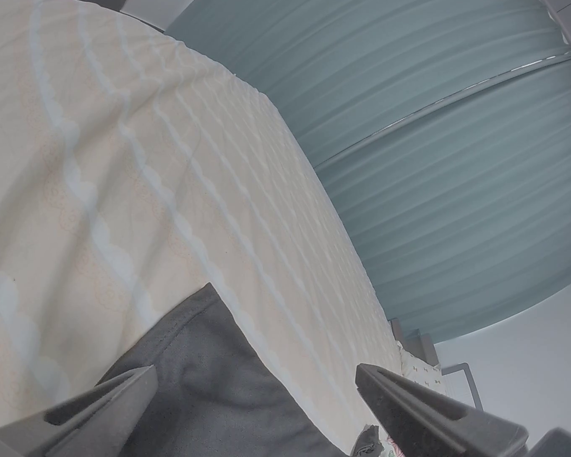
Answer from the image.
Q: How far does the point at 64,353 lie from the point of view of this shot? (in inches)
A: roughly 2.6 inches
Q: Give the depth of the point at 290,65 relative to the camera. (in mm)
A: roughly 1268 millimetres
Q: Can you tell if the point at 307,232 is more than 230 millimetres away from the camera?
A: yes
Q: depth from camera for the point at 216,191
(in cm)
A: roughly 26.4 centimetres
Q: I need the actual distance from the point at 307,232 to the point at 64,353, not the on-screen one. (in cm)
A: roughly 47.7 centimetres
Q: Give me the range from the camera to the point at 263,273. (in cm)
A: roughly 27.3 centimetres
